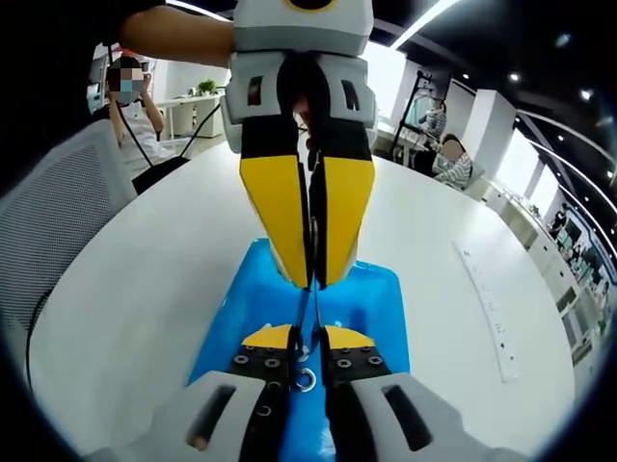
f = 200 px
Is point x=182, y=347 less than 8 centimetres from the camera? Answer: Nope.
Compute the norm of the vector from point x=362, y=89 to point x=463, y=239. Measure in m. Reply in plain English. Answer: The 3D distance between point x=362, y=89 and point x=463, y=239 comes to 0.425 metres.
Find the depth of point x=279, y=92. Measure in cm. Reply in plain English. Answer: The range from the camera to point x=279, y=92 is 7.8 centimetres.
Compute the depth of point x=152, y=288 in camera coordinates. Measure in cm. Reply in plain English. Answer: The range from the camera to point x=152, y=288 is 14.8 centimetres.
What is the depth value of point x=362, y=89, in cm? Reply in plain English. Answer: Point x=362, y=89 sits 8.5 centimetres from the camera.
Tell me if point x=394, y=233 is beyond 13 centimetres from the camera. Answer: Yep.
